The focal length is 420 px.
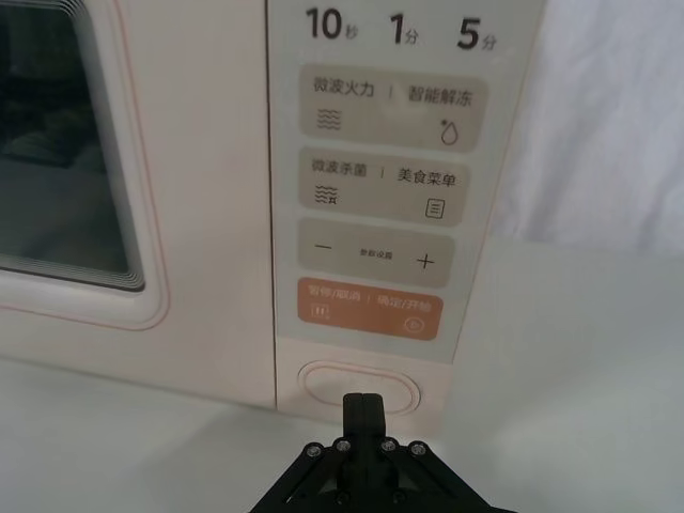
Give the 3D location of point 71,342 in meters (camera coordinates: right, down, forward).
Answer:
(-0.144, 0.045, 0.223)

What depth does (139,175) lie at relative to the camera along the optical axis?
16.4 centimetres

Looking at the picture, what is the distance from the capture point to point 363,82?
129mm

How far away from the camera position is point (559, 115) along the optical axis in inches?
17.91

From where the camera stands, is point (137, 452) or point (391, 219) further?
point (137, 452)

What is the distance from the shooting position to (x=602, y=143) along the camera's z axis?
459 mm

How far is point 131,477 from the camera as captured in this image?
19.4 centimetres

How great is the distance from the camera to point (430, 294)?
164mm

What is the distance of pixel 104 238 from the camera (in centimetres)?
18.6

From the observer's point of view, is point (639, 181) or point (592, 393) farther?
point (639, 181)

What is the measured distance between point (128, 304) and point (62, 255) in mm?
38

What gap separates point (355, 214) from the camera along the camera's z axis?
152 millimetres

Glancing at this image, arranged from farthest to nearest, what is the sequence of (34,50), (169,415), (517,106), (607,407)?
1. (607,407)
2. (169,415)
3. (34,50)
4. (517,106)

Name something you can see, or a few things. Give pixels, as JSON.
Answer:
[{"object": "blank oval button", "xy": [357, 387]}]

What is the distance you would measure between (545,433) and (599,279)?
7.91 inches

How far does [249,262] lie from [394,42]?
0.320 ft

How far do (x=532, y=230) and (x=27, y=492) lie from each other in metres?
0.52

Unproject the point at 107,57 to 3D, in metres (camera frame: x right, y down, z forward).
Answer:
(-0.080, -0.069, 0.142)
